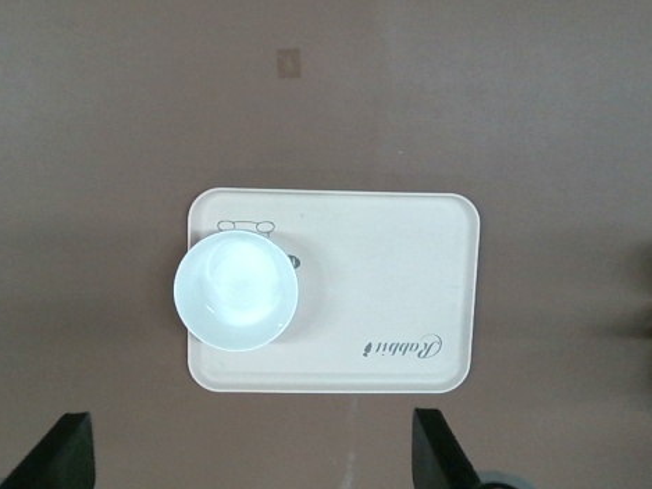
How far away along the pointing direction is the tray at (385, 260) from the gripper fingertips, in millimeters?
Estimated 411 millimeters.
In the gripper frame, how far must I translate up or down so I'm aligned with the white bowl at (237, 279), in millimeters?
The gripper should go 37 millimeters down.
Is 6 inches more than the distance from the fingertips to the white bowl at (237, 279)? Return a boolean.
False
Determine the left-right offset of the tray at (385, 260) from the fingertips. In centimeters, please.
It comes to 11.2 centimeters to the right.
